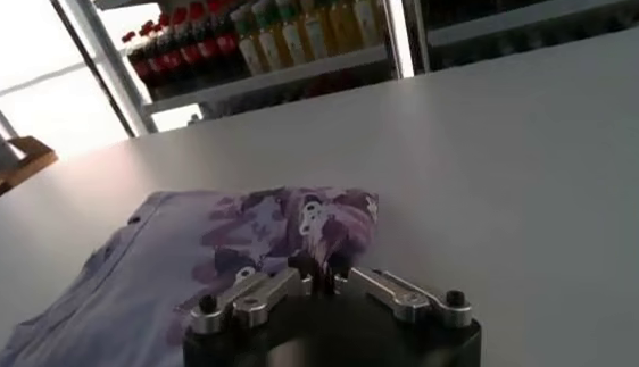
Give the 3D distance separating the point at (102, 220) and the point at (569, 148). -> 49.9 cm
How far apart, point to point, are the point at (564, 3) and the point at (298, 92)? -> 81.3 cm
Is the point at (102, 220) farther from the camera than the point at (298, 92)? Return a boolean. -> false
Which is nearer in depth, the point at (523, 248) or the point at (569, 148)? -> the point at (523, 248)
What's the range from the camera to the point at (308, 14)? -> 102.8 cm
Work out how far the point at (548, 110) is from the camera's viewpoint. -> 35.5 cm
